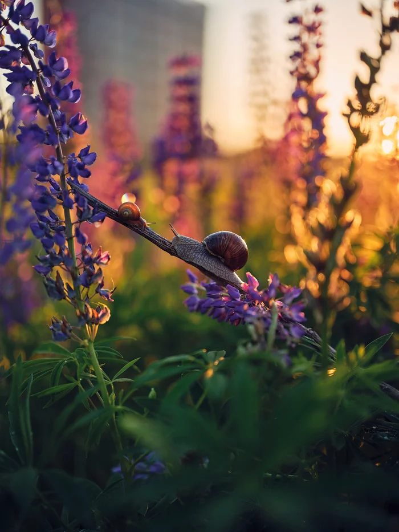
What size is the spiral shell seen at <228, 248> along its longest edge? 0.035 meters
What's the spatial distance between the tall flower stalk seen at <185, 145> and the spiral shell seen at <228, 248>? 0.705 meters
